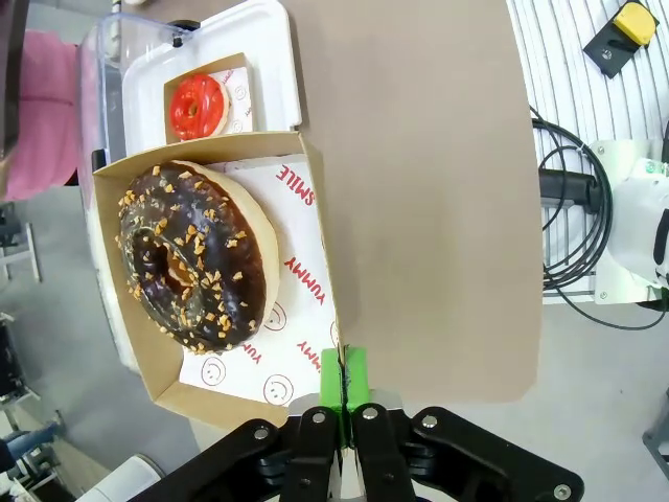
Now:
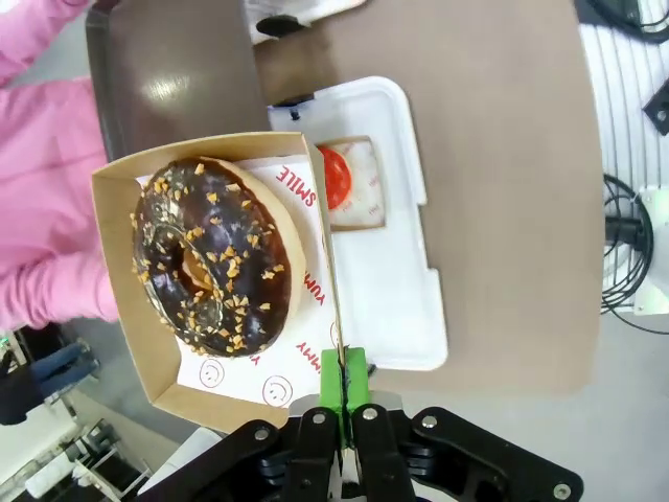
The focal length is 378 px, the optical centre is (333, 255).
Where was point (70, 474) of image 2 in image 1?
[7, 492]
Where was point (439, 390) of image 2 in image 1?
hidden
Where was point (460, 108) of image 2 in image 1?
[346, 21]
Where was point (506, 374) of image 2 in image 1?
[416, 369]
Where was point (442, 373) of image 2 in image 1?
hidden
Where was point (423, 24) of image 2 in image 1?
out of view
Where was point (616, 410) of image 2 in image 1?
[579, 456]
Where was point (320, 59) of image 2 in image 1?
out of view
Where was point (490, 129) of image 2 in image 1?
[380, 39]
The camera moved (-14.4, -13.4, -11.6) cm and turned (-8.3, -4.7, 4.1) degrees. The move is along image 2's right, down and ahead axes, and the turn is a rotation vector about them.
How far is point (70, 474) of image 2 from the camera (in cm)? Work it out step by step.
In image 1: (7, 492)
Lens distortion: too large to triangulate
Depth by eye: about 428.4 cm
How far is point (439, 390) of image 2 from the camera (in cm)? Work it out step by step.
In image 1: hidden, so can't triangulate
Depth by eye: about 63.9 cm
